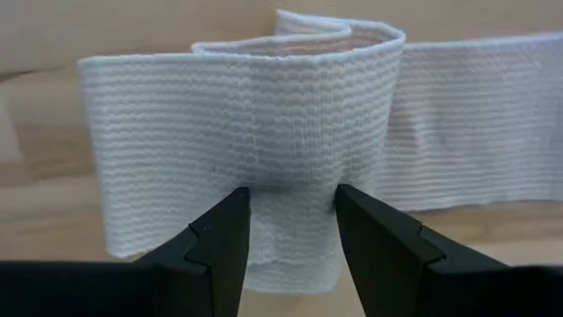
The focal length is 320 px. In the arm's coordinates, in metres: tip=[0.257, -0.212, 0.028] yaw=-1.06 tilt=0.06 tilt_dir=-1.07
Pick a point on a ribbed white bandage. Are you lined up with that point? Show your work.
Ribbed white bandage: at (262, 113)
Where the gripper would land: (289, 194)
Error right in the image ≈ -0.010 m
Error up in the image ≈ 0.030 m
Image right, in the arm's axes = (cos(yaw), sin(yaw)) = (cos(-1.06), sin(-1.06)) = (0.489, -0.872)
Image up, in the arm's axes = (-sin(yaw), cos(yaw)) = (0.872, 0.489)
Move = error right · image right + error up · image up = -0.010 · (0.489, -0.872) + 0.030 · (0.872, 0.489) = (0.021, 0.023) m
New position = tip + move = (0.257, -0.212) + (0.021, 0.023) = (0.278, -0.189) m
Length of the move = √(0.021² + 0.023²) = 0.031 m
Lined up (within 0.02 m)? 0.031 ≥ 0.02, so no
